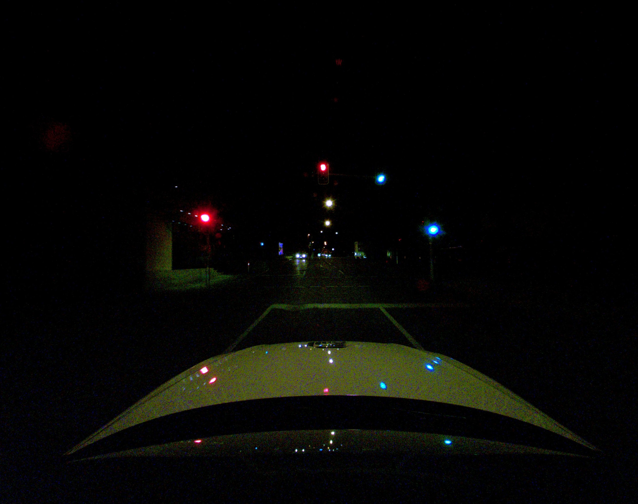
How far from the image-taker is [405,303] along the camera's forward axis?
685 cm

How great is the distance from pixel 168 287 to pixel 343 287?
736cm

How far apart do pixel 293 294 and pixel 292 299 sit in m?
1.03

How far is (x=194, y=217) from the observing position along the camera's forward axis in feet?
36.7

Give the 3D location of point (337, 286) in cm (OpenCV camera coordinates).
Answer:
(60, 154, 1029)

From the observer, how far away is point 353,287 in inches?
392

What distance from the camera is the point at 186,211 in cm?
1002

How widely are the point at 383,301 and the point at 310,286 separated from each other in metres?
4.20

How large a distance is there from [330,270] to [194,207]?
10625mm

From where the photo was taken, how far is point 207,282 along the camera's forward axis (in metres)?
10.6

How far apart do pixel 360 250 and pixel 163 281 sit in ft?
90.7

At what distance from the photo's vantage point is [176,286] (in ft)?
33.1

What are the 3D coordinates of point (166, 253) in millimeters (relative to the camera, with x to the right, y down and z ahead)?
(-6681, 128, 10150)

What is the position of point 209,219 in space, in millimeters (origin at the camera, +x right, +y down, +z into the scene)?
(-5215, -1403, 10879)

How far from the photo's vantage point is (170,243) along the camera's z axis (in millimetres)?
10425

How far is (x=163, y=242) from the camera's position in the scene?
9967mm

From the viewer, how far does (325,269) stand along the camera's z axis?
1997 cm
